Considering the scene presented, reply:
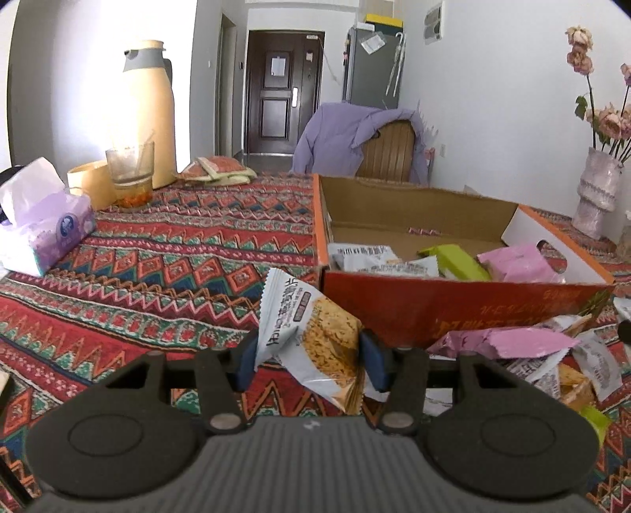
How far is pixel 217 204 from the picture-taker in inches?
17.71

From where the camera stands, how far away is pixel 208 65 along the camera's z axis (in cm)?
245.0

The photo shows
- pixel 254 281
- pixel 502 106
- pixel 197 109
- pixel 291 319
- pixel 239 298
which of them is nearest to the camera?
pixel 291 319

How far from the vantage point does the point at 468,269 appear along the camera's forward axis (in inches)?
11.21

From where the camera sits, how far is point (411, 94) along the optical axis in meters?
2.31

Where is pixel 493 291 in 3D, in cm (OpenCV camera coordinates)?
(12.7, 2.0, 17.9)

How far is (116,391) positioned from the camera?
0.195ft

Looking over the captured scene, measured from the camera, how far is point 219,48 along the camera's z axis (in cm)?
261.7

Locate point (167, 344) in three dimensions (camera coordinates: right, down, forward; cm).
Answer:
(-11.0, 6.1, 19.7)

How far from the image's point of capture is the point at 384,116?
1087mm

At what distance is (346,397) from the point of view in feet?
0.41

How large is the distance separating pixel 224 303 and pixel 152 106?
17.65 inches

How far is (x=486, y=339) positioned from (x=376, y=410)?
80mm

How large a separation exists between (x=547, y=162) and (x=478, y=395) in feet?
4.10

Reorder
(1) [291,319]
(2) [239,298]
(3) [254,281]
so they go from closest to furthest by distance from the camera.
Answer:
(1) [291,319] < (2) [239,298] < (3) [254,281]

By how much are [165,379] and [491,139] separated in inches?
64.60

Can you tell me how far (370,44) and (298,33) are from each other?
1990 mm

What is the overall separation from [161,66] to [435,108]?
2.00 meters

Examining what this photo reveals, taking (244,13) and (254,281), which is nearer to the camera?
(254,281)

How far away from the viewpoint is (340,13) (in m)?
3.31

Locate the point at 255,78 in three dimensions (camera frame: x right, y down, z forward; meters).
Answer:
(-0.895, -2.893, 3.920)

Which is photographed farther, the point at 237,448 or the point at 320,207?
the point at 320,207

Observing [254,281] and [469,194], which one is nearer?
[254,281]
